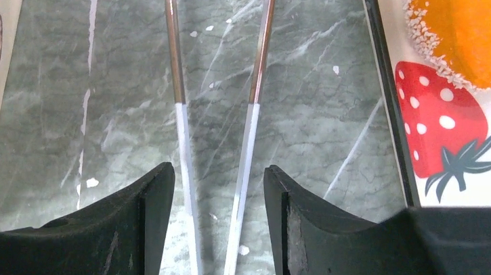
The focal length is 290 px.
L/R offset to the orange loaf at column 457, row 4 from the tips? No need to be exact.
107 mm to the right
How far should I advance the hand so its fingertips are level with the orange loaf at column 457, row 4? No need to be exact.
47 mm
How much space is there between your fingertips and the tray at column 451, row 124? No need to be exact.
145 mm
